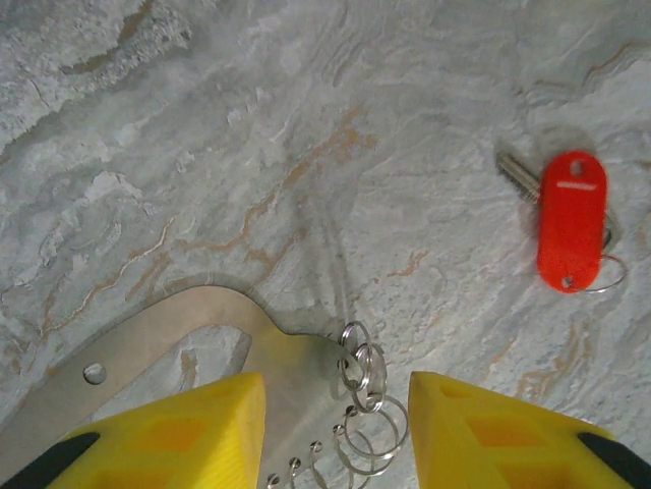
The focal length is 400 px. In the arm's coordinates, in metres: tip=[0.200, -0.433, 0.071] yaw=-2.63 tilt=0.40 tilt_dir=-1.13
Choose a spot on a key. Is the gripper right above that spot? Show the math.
Key: pixel (569, 232)
Going straight down, the gripper lands at: (332, 339)
Offset right in the picture ≈ 0.080 m
Offset up in the picture ≈ 0.036 m
Picture right, in the arm's axes = (cos(yaw), sin(yaw)) = (cos(-2.63), sin(-2.63)) = (-0.872, -0.490)
Picture up, in the arm's axes = (-sin(yaw), cos(yaw)) = (0.490, -0.872)
Move = offset right · picture right + offset up · picture up = 0.080 · (-0.872, -0.490) + 0.036 · (0.490, -0.872) = (-0.052, -0.071) m
Target = tip + move = (0.200, -0.433) + (-0.052, -0.071) = (0.148, -0.504) m
Distance to move = √((-0.052)² + (-0.071)²) = 0.088 m
Lined up (within 0.02 m)? 0.088 ≥ 0.02, so no
